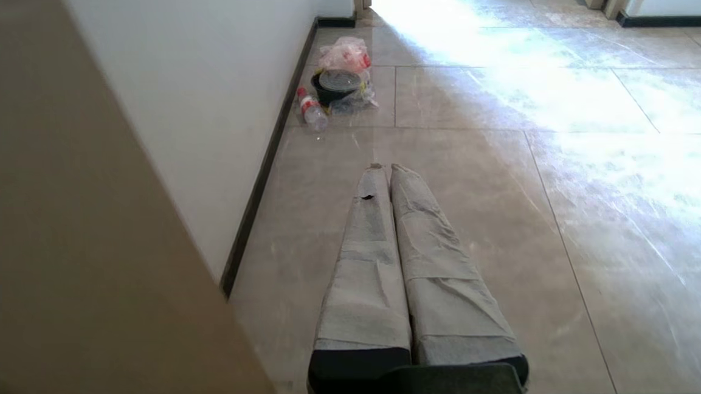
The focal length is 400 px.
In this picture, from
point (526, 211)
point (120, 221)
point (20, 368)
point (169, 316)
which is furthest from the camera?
point (526, 211)

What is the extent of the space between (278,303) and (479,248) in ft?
1.562

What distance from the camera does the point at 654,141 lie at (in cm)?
117.5

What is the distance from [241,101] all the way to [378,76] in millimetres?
709

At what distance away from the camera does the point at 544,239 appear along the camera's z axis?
36.95 inches

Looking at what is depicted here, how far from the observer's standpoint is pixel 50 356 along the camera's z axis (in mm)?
207

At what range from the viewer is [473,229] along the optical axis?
3.177 ft

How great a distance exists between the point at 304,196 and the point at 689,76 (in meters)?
1.468

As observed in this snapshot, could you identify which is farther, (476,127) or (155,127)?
(476,127)

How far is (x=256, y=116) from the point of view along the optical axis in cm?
105.7

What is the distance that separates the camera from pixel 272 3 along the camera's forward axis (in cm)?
115.8

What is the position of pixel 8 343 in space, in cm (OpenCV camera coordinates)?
(-15.9, 6.8, 18.4)

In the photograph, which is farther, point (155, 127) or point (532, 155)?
point (532, 155)

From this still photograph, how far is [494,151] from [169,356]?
1.058 m

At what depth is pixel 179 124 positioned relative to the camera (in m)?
0.666

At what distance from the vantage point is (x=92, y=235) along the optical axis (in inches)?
9.55

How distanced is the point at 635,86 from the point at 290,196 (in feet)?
4.201

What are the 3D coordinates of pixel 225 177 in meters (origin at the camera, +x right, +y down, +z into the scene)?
(-0.271, -0.042, 0.865)

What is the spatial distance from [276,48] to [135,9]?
71.4cm

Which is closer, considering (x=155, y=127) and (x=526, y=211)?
(x=155, y=127)

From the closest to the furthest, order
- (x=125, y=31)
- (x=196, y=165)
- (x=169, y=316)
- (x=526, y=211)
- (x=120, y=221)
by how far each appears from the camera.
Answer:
(x=120, y=221) → (x=169, y=316) → (x=125, y=31) → (x=196, y=165) → (x=526, y=211)

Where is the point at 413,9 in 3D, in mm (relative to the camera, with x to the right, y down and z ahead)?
(313, -928, 1954)

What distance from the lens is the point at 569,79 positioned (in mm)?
1436
